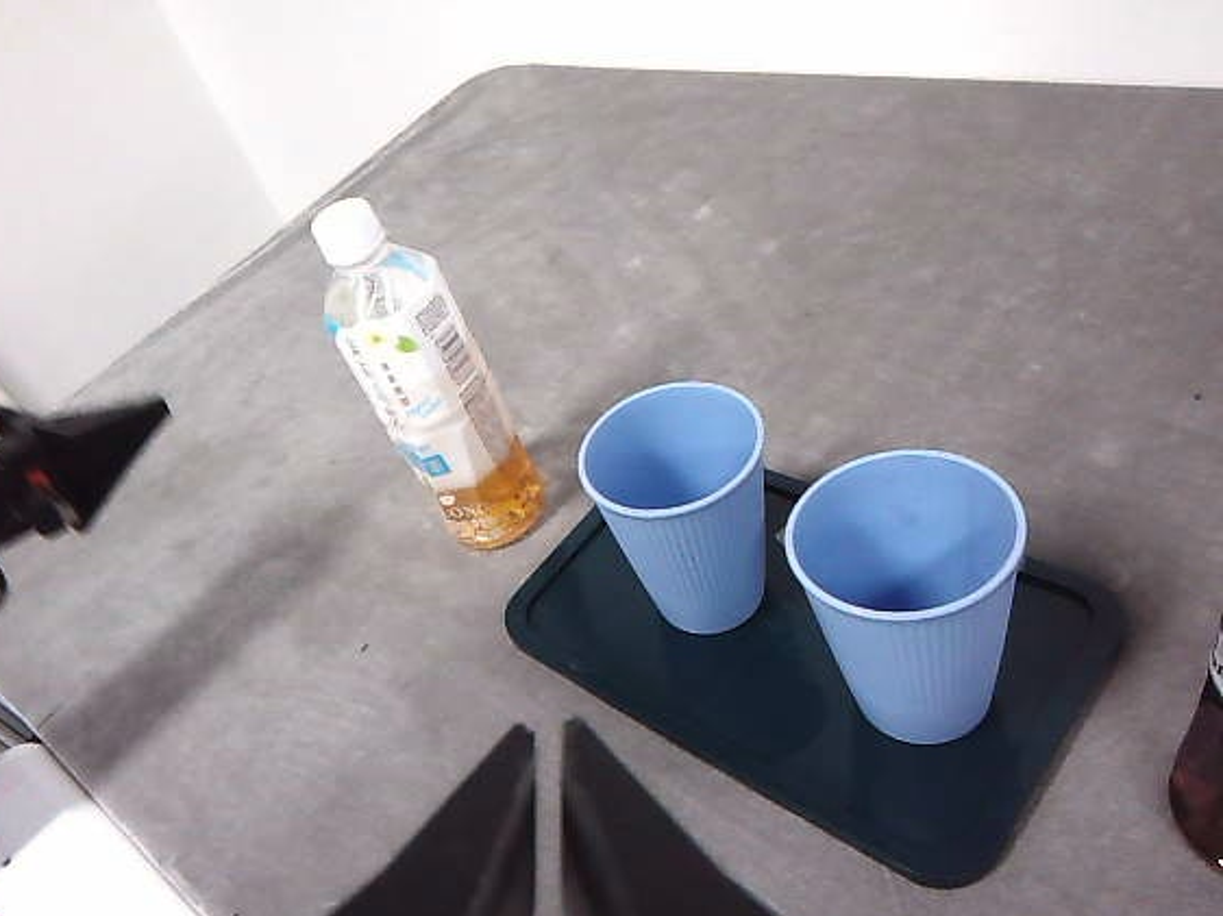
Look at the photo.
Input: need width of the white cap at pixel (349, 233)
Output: about 1.2 inches
